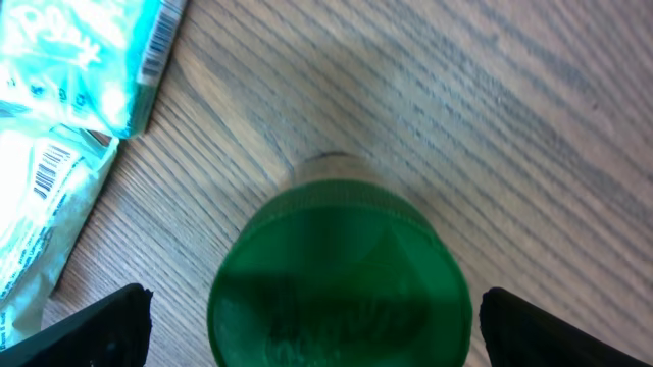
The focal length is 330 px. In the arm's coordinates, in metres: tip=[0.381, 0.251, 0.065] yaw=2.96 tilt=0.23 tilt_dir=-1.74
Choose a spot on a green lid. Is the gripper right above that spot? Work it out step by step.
Green lid: pixel (339, 292)
Where the gripper would land: (322, 303)
Gap right in the picture: about 0.004 m
Gap up in the picture: about 0.012 m
Picture right, in the arm's axes = (cos(yaw), sin(yaw)) = (cos(2.96), sin(2.96)) = (-0.984, 0.181)
Picture up, in the arm's axes = (-sin(yaw), cos(yaw)) = (-0.181, -0.984)
Move = gap right * picture right + gap up * picture up = 0.004 * (-0.984, 0.181) + 0.012 * (-0.181, -0.984) = (-0.006, -0.011) m
Goal = tip + move = (0.381, 0.251) + (-0.006, -0.011) = (0.375, 0.240) m
Distance to move = sqrt((-0.006)^2 + (-0.011)^2) = 0.013 m
Lined up (within 0.02 m)? 0.013 < 0.02, so yes
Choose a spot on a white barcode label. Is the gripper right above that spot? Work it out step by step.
White barcode label: pixel (164, 30)
Where the gripper would land: (322, 303)
Gap right in the picture: about -0.066 m
Gap up in the picture: about 0.088 m
Picture right, in the arm's axes = (cos(yaw), sin(yaw)) = (cos(2.96), sin(2.96)) = (-0.984, 0.181)
Picture up, in the arm's axes = (-sin(yaw), cos(yaw)) = (-0.181, -0.984)
Move = gap right * picture right + gap up * picture up = -0.066 * (-0.984, 0.181) + 0.088 * (-0.181, -0.984) = (0.049, -0.099) m
Goal = tip + move = (0.381, 0.251) + (0.049, -0.099) = (0.430, 0.152) m
Distance to move = sqrt(0.049^2 + (-0.099)^2) = 0.110 m
Lined up (within 0.02 m)? 0.110 >= 0.02, so no
